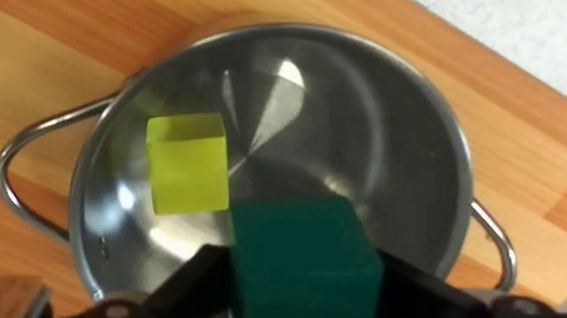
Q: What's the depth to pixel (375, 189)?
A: Pixel (375, 189) sits about 10 in away.
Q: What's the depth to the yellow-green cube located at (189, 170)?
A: The yellow-green cube located at (189, 170) sits about 9 in away.
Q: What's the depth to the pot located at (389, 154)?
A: The pot located at (389, 154) sits about 9 in away.
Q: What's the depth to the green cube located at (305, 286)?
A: The green cube located at (305, 286) sits about 5 in away.
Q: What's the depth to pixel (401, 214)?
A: Pixel (401, 214) sits about 9 in away.
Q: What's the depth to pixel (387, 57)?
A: Pixel (387, 57) sits about 8 in away.
